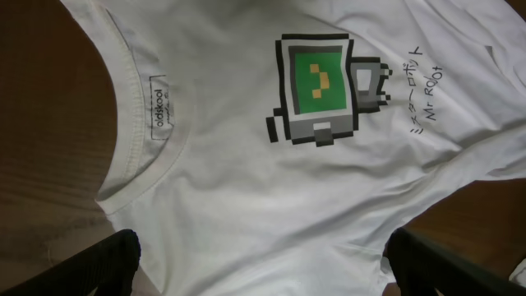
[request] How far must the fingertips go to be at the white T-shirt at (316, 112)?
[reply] 204 mm.
